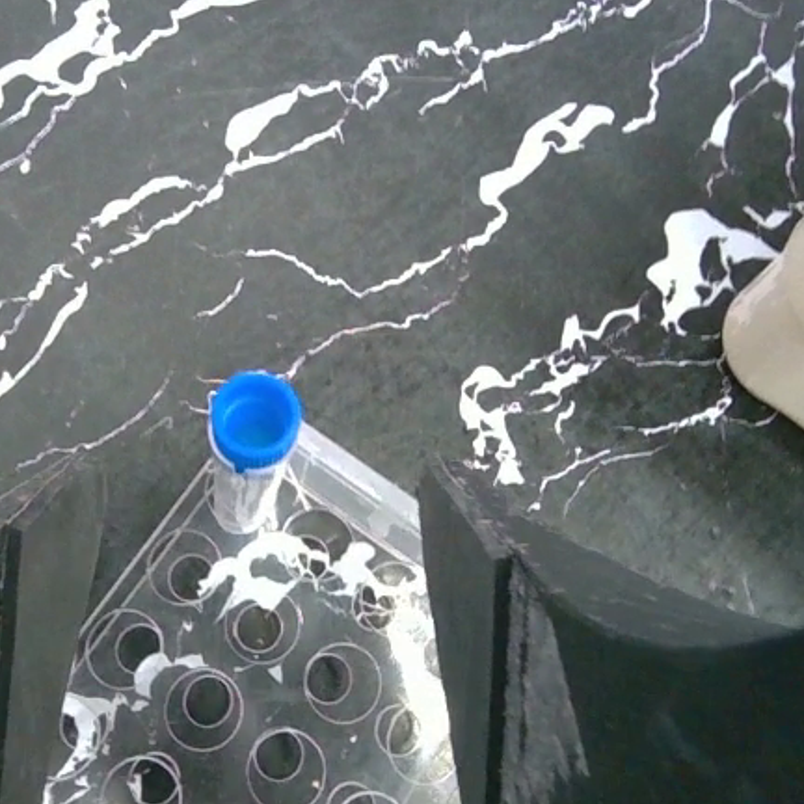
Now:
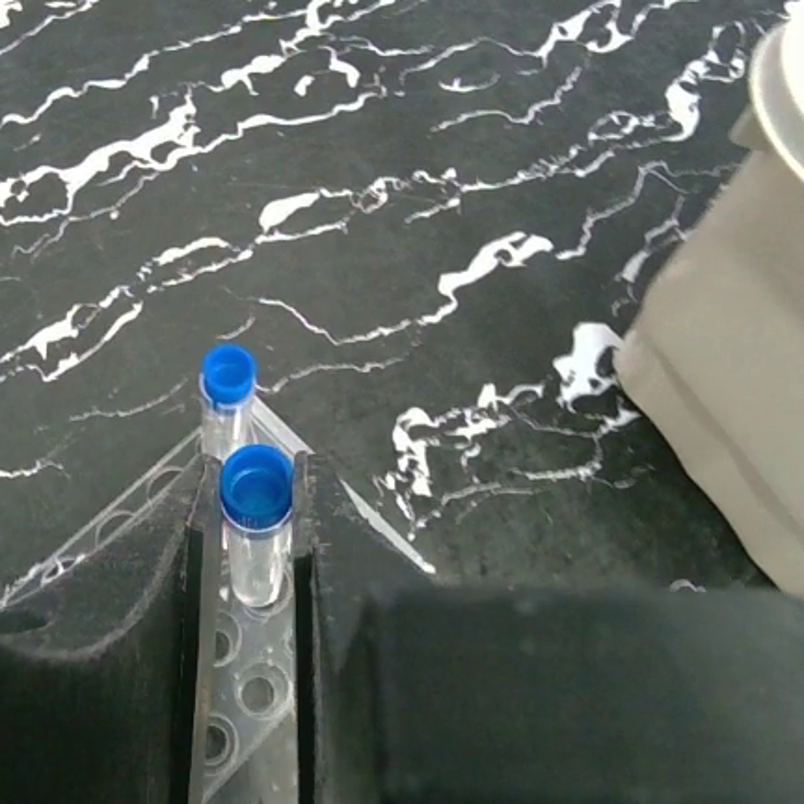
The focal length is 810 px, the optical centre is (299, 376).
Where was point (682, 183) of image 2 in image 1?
[760, 5]
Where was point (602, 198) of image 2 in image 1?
[664, 41]
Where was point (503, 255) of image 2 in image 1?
[554, 139]
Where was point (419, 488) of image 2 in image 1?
[507, 475]
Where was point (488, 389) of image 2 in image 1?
[571, 324]
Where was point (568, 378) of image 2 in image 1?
[669, 291]
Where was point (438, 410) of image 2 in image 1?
[512, 363]
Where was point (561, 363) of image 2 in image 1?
[656, 272]
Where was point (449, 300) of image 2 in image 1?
[496, 211]
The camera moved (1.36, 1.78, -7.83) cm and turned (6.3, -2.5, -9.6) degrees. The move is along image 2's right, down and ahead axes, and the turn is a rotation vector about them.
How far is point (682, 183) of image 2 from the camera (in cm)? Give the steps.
Match in image 1: (760, 5)
Lens distortion: small
Without the rotation = (760, 5) rotated by (-6.3, 2.5, 9.6) degrees = (837, 182)
Parallax in x = 837 - 682 = 155 px
Pixels from centre = 837 - 299 = 538 px
Depth = (focal length · move right - pixels from centre · move ahead) / parallax = (810 · 1.36 - 538 · (-7.83)) / 155 = (1101.6 - (-4212.54)) / 155 = 5314.14 / 155 = 34.3 cm
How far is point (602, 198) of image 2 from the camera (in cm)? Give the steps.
Match in image 1: (664, 41)
Lens distortion: small
Without the rotation = (664, 41) rotated by (-6.3, 2.5, 9.6) degrees = (737, 201)
Parallax in x = 737 - 602 = 135 px
Pixels from centre = 737 - 299 = 438 px
Depth = (focal length · move right - pixels from centre · move ahead) / parallax = (810 · 1.36 - 438 · (-7.83)) / 135 = (1101.6 - (-3429.54)) / 135 = 4531.14 / 135 = 33.6 cm
